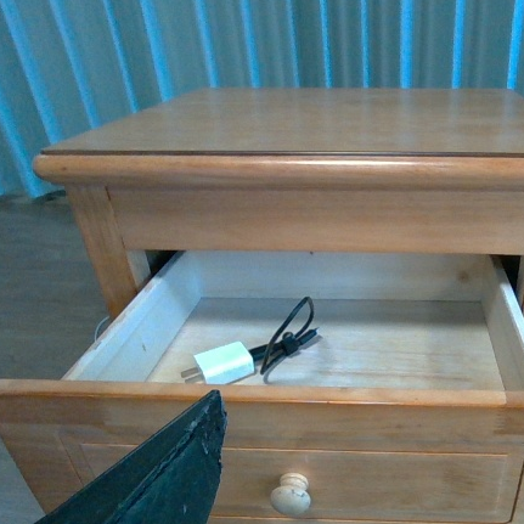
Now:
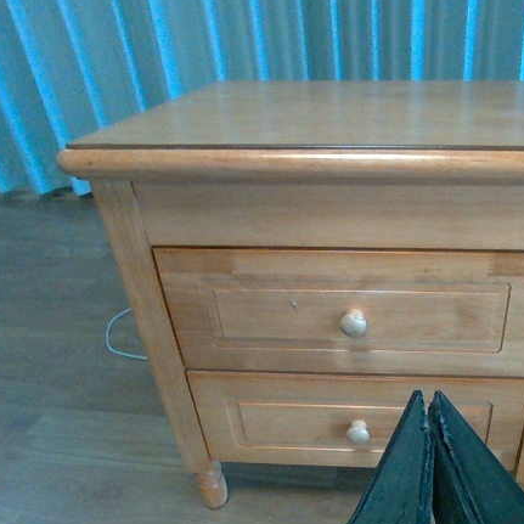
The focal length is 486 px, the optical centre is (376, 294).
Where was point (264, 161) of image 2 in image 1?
[237, 166]
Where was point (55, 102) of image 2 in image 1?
[47, 107]
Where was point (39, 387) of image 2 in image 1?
hidden
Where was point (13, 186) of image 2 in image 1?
[7, 190]
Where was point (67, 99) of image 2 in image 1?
[59, 103]
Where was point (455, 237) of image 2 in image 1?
[424, 241]
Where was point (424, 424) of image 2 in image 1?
on the gripper
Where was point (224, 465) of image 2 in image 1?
hidden
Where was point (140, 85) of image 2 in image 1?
[132, 90]
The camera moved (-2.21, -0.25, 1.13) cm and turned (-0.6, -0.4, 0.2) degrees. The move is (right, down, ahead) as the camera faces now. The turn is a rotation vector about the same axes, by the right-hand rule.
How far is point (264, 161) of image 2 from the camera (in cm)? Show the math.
In image 1: (237, 166)
Lens distortion: small
Without the rotation = (237, 166) rotated by (0.6, 0.4, -0.2) degrees = (240, 161)
Parallax in x = 240 − 264 = -24 px
Pixels from centre = 240 − 376 = -136 px
Depth = (focal length × move right − pixels from centre × move ahead) ÷ parallax = (486 × (-2.21) − (-136) × 1.13) ÷ (-24) = (-1074.06 − (-153.68)) ÷ (-24) = -920.38 ÷ (-24) = 38.3 cm
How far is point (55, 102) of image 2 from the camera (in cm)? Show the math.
In image 1: (47, 107)
Lens distortion: small
Without the rotation = (47, 107) rotated by (0.6, 0.4, -0.2) degrees = (50, 103)
Parallax in x = 50 − 55 = -5 px, too small to triangulate
Estimated depth ≈ 155.6 cm
